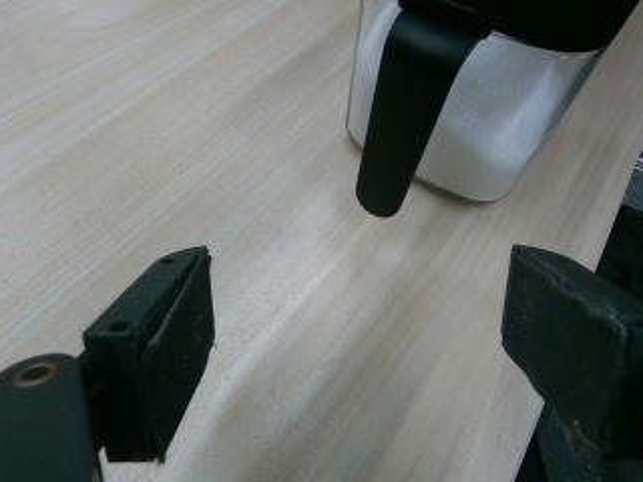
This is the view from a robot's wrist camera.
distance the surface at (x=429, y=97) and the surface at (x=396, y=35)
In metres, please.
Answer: Approximately 0.017 metres
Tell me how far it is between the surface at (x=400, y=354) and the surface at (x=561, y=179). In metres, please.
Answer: Approximately 0.105 metres
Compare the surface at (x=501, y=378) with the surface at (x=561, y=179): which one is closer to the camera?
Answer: The surface at (x=501, y=378)
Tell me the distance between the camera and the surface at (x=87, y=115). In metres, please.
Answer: Approximately 0.180 metres
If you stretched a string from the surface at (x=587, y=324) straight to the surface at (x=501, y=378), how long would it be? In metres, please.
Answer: Approximately 0.066 metres
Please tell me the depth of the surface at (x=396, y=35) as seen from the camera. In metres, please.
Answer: Approximately 0.105 metres
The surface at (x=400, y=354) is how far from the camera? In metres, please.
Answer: Approximately 0.134 metres
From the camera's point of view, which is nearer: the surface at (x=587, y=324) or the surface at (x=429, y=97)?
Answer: The surface at (x=587, y=324)
